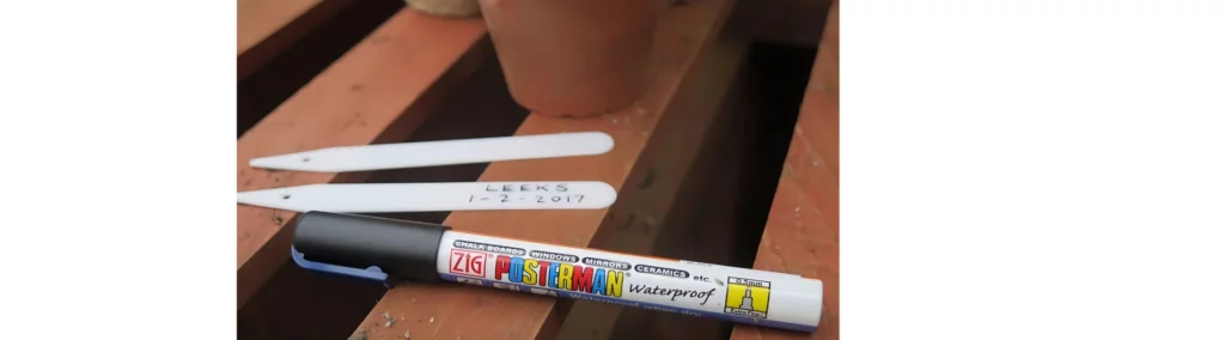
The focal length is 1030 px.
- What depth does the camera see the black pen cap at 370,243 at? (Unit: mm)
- Around 279 mm
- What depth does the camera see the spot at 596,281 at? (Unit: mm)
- Around 271 mm
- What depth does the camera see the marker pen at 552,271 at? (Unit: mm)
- Around 273 mm
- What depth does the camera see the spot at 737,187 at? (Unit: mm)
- Around 455 mm
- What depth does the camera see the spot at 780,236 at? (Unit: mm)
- Around 298 mm
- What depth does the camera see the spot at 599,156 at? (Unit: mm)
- Around 329 mm
